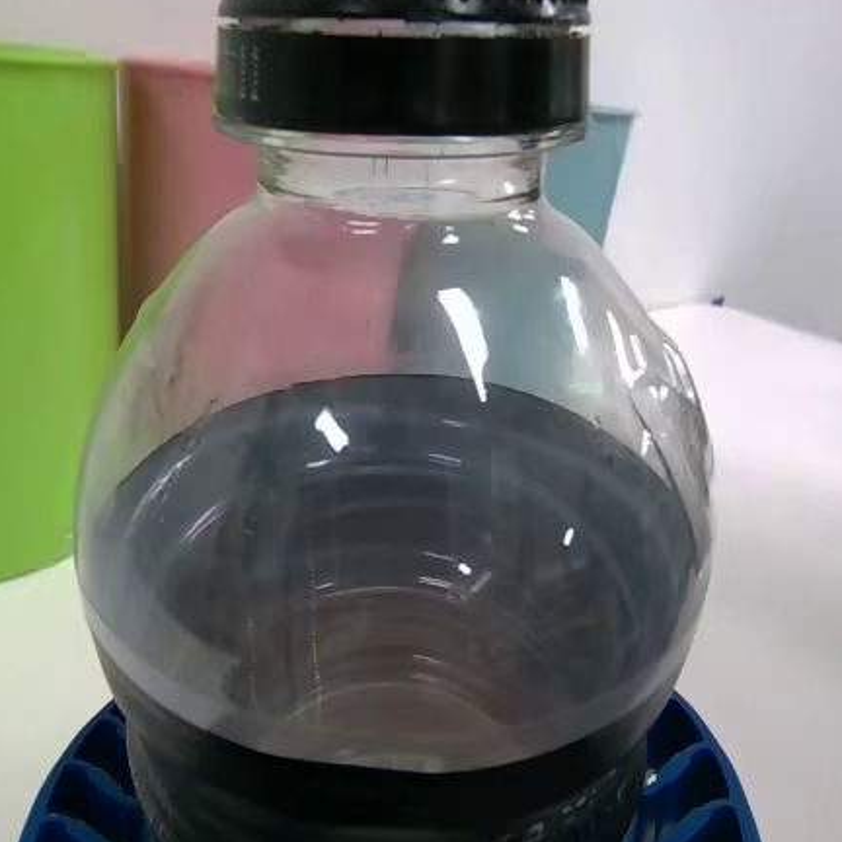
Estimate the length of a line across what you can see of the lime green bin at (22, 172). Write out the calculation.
True size ≈ 22.3 cm
Edges: (23, 47), (23, 572)
Size in pixels = 572 - 47 = 525 px
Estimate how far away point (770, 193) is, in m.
0.944
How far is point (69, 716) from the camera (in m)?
0.288
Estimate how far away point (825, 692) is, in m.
0.345
